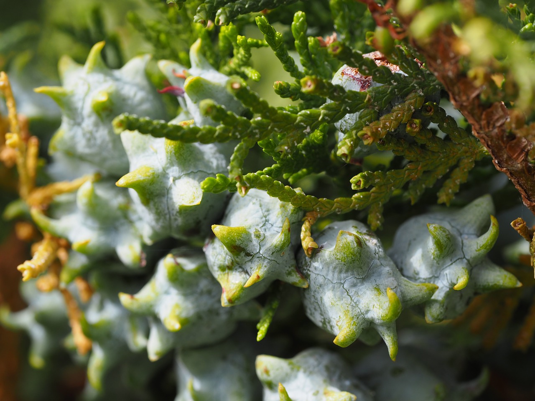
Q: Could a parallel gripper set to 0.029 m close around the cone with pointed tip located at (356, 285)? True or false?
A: true
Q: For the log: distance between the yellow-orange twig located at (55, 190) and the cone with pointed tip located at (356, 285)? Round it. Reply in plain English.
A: Taking depth into account, the yellow-orange twig located at (55, 190) and the cone with pointed tip located at (356, 285) are 0.05 m apart.
